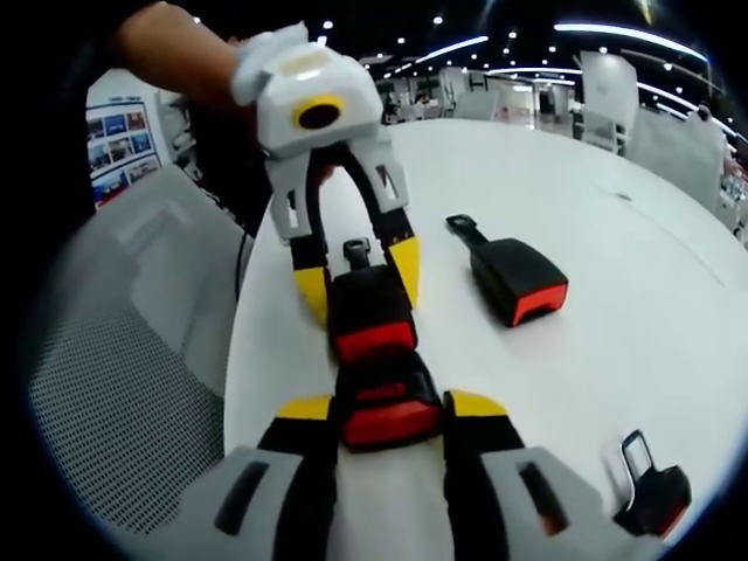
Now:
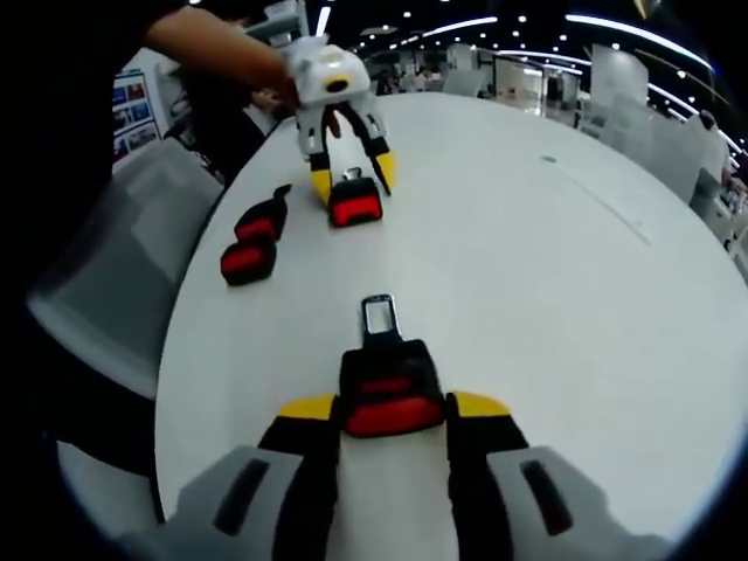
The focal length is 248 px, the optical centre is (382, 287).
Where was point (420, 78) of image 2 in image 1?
[418, 106]
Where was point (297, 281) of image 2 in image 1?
hidden
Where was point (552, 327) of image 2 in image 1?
out of view
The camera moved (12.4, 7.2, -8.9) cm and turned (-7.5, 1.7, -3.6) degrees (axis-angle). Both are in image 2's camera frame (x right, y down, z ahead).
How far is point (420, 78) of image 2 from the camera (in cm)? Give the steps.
In image 1: (418, 106)
Lens distortion: too large to triangulate
Estimated depth ≈ 398.3 cm
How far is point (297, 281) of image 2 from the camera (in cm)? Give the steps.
In image 1: hidden, so can't triangulate
Estimated depth ≈ 20.3 cm
